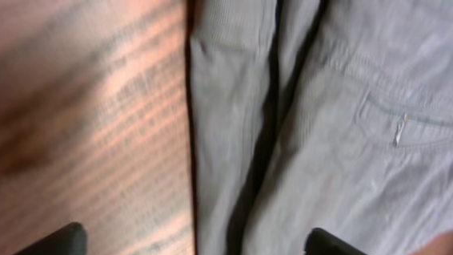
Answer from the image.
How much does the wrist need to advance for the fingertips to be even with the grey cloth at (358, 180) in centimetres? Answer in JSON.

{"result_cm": 12.0}

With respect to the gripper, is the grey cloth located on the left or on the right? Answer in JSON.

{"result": "right"}

